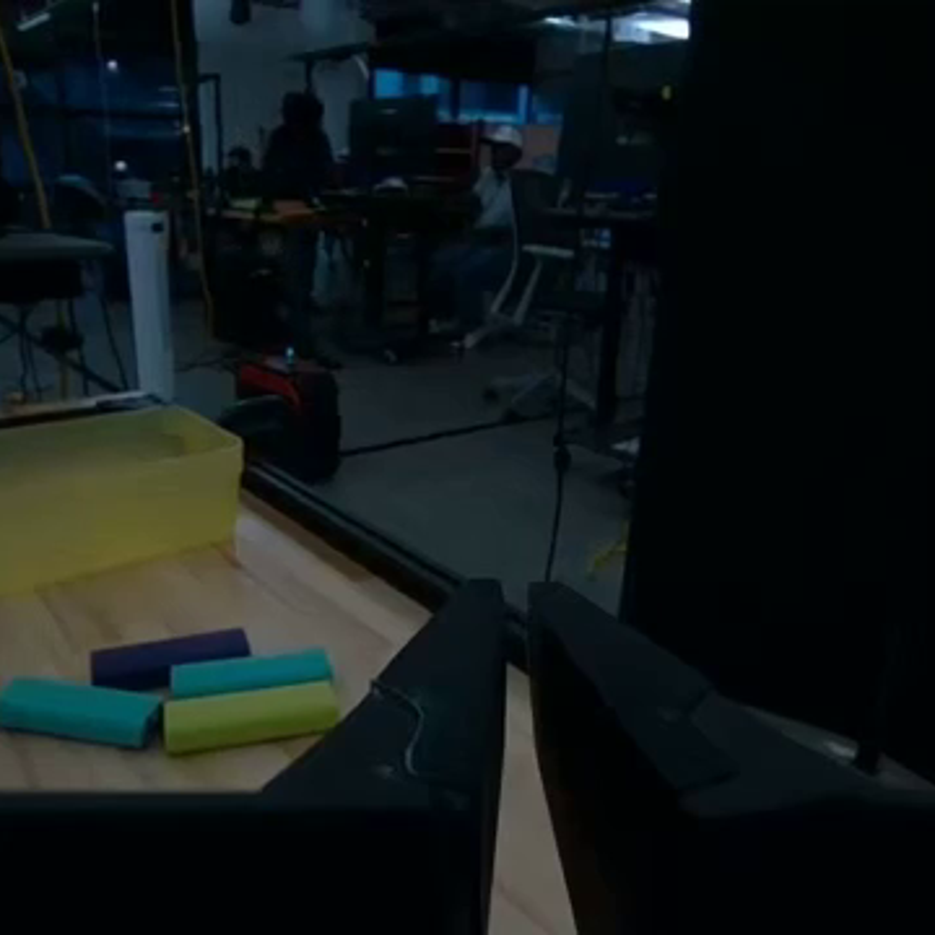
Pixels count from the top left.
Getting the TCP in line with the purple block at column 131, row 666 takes 16 cm to the left and 17 cm down.
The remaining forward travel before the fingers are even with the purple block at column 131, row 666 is 25 cm.
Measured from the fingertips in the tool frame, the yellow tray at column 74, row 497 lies 23 cm to the left, 13 cm down and 37 cm forward.
